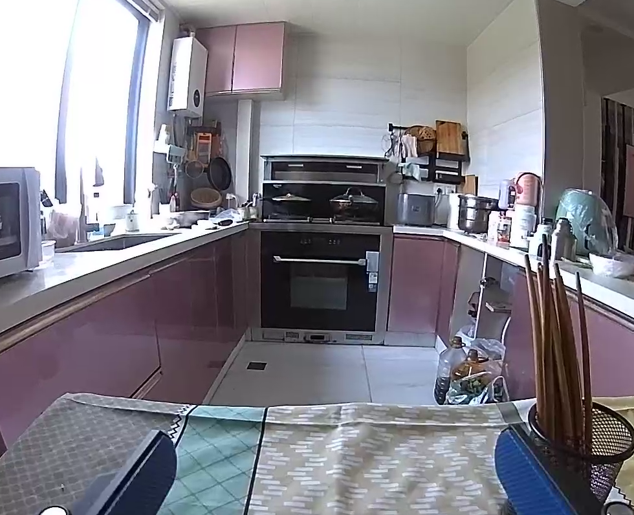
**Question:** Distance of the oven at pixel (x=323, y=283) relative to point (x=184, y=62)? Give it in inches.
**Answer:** ~68.3 inches

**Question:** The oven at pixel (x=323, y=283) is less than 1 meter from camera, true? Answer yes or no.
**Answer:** No.

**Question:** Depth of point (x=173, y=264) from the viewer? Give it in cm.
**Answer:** Around 133.0 centimeters.

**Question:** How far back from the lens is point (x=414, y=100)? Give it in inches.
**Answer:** It's roughly 111.8 inches from the lens.

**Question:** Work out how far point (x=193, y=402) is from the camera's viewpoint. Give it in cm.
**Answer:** It's roughly 149.0 centimeters from the lens.

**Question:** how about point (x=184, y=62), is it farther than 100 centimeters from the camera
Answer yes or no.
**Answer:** Yes.

